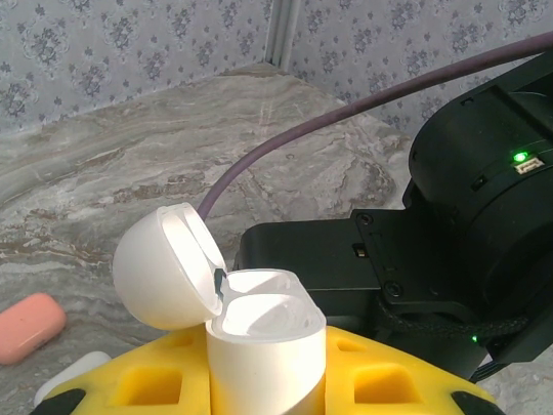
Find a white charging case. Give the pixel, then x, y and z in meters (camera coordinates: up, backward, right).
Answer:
(260, 348), at (-0.022, -0.063, -0.003)

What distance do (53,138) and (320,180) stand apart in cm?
37.4

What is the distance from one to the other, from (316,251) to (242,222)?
32.4cm

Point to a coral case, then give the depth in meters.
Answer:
(23, 326), 0.315 meters

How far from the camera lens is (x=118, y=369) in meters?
0.069

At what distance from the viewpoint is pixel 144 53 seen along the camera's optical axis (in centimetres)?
64.8

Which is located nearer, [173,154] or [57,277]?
[57,277]

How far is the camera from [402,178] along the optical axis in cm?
61.2

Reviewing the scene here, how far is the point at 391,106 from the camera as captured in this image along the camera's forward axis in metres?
0.796

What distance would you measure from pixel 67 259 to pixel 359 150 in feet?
1.493

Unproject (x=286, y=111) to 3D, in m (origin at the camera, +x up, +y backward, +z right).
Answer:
(0.170, -0.710, 0.017)

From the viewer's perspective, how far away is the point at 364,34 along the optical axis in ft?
2.532

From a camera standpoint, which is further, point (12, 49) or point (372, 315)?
point (12, 49)

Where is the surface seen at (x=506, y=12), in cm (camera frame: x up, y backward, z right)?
(29.4, -61.6, 34.8)

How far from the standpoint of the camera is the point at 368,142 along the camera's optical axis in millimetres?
674

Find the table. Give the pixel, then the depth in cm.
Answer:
[82,189], 47.1 cm

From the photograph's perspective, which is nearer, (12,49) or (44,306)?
(44,306)

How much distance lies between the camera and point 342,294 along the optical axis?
0.151 meters

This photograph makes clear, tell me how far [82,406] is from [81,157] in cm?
51.8

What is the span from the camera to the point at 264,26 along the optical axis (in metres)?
0.836
